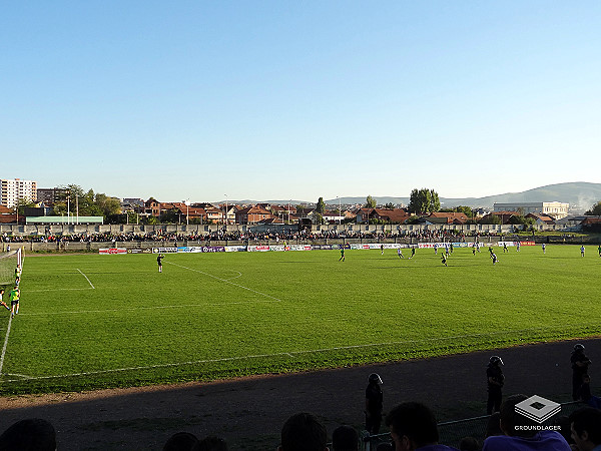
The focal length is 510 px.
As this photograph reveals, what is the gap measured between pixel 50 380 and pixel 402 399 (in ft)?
31.4

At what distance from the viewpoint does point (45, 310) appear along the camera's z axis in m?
25.6

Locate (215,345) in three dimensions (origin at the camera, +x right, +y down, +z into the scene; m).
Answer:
(-3.06, 4.33, 18.59)

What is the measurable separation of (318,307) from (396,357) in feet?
33.9

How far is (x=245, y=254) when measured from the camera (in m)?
70.7

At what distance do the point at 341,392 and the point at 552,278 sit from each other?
3461 cm

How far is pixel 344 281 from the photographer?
39344mm

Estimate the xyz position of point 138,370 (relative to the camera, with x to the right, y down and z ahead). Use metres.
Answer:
(-4.81, 4.30, 15.27)

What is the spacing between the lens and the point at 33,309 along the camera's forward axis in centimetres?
2580

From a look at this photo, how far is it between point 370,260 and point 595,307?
33376 mm

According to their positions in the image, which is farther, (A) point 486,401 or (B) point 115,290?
(B) point 115,290

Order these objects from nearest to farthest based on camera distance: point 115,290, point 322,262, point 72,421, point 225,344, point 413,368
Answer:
point 72,421, point 413,368, point 225,344, point 115,290, point 322,262

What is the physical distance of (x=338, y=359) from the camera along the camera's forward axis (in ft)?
55.2

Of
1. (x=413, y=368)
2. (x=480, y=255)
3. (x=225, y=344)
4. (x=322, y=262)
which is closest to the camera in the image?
(x=413, y=368)

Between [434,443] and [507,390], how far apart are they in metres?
10.9

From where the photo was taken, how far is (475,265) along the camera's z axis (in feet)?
178

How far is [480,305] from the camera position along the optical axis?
28.2 metres

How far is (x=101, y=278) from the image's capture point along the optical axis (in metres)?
40.2

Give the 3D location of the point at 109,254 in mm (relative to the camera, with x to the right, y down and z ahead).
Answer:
(-25196, 3770, 67812)

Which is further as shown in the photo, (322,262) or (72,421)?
(322,262)

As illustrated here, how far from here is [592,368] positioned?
51.7ft

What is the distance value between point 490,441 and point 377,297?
26901 mm

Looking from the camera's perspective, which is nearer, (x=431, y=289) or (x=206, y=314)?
(x=206, y=314)
